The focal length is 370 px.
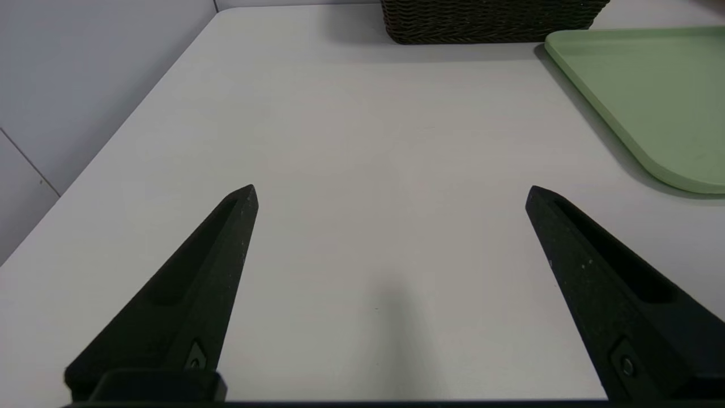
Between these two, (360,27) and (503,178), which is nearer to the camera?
(503,178)

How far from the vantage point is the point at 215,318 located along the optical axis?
8.3 cm

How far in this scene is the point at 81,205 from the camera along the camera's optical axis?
0.840 feet

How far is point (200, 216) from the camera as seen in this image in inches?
9.62

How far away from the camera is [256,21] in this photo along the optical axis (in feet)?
1.660

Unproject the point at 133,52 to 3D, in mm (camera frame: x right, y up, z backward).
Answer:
(-235, 158, -372)

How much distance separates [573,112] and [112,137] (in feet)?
1.329

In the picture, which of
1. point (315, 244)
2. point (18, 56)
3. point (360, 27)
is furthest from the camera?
point (360, 27)

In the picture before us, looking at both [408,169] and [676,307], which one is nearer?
[676,307]

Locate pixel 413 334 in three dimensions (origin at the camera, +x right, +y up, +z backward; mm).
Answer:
(26, -64, -182)

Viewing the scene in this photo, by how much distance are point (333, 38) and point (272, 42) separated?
0.250ft

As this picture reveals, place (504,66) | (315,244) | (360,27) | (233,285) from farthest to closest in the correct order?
(360,27) → (504,66) → (315,244) → (233,285)

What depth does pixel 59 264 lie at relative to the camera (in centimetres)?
22.0

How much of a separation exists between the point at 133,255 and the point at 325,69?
26.5 centimetres

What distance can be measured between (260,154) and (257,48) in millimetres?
217

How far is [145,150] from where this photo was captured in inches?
11.84

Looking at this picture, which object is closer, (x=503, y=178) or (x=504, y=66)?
(x=503, y=178)

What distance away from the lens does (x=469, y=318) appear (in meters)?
0.187

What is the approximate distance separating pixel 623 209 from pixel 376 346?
186 mm

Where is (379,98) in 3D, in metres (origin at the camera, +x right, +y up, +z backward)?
(0.017, 0.102, -0.346)

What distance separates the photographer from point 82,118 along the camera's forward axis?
0.309 metres

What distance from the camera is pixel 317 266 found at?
21.3 centimetres

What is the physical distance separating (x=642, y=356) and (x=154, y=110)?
391 mm
